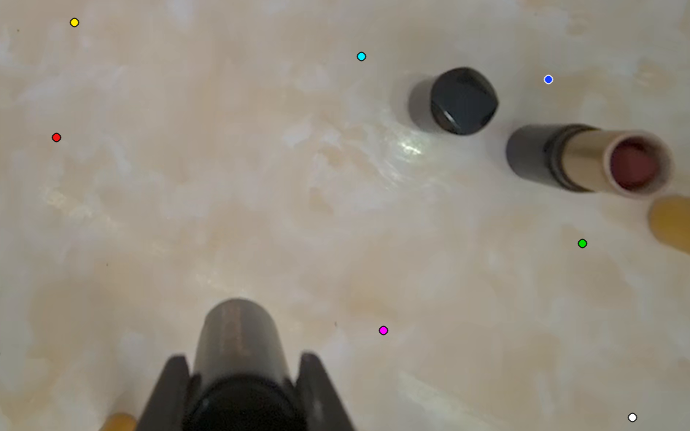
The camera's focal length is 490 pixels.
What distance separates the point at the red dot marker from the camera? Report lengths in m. 0.196 m
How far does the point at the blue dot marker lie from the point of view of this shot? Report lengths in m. 0.204 m
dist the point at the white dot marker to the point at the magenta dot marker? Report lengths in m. 0.092 m
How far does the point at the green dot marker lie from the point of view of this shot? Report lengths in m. 0.213 m
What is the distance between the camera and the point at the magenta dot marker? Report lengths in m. 0.215 m
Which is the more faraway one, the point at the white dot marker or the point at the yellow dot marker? the point at the white dot marker
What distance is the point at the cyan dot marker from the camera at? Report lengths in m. 0.199 m
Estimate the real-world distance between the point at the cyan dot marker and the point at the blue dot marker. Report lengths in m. 0.071 m
